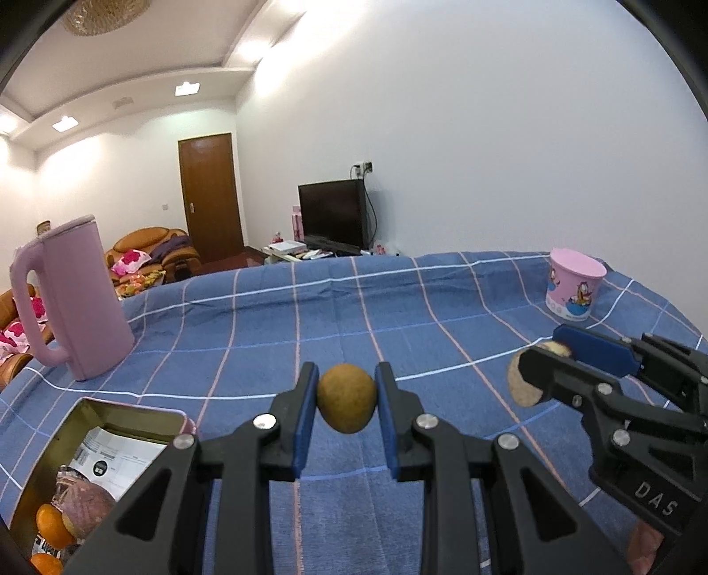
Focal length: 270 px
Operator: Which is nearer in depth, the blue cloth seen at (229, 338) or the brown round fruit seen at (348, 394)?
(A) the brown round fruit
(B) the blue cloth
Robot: A
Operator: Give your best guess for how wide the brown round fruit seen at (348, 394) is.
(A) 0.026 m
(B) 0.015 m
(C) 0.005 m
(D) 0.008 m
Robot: A
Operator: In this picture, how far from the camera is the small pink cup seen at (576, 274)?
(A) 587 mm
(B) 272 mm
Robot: B
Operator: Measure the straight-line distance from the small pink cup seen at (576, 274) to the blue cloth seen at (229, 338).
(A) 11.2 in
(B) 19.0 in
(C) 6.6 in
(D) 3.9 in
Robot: B
